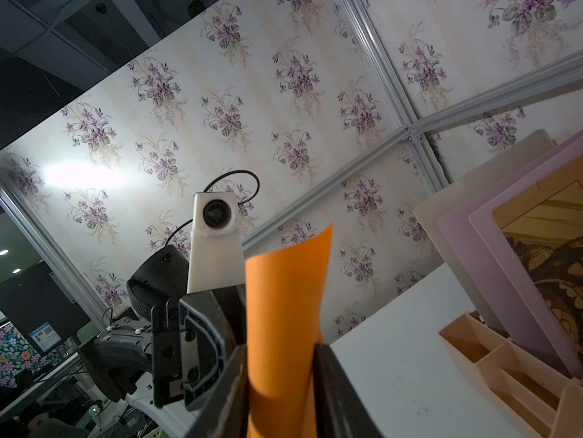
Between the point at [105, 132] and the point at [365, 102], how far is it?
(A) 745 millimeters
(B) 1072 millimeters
A
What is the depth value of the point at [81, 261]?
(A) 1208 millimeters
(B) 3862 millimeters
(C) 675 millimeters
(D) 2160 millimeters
C
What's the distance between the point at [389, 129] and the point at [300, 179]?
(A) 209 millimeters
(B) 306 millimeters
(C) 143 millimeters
B
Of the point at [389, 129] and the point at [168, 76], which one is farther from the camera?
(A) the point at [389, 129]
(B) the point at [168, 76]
A
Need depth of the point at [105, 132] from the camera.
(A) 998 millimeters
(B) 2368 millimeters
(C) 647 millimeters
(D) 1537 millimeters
C
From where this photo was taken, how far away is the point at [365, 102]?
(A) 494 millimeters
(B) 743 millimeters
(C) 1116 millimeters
B
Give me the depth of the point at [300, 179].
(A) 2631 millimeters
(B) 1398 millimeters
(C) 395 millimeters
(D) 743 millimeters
D
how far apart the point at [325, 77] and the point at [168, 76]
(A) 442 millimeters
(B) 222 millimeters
A
